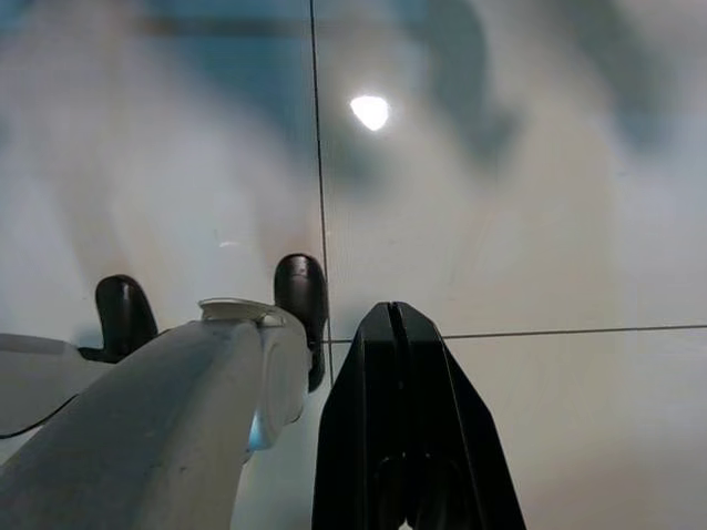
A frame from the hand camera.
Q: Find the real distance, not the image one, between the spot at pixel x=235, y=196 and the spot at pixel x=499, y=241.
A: 0.374 metres
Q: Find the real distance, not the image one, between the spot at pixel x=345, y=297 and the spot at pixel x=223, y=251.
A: 0.182 metres
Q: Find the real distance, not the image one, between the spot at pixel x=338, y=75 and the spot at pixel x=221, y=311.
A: 0.419 metres
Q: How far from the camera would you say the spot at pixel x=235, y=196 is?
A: 0.619 metres
